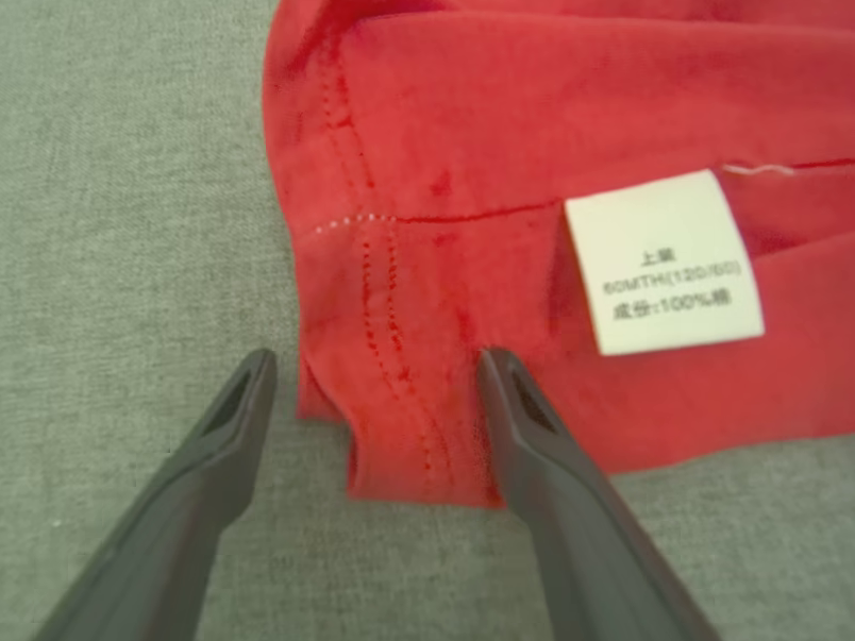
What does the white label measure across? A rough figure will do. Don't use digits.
twenty-five millimetres
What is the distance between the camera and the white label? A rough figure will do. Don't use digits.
eighty-two millimetres
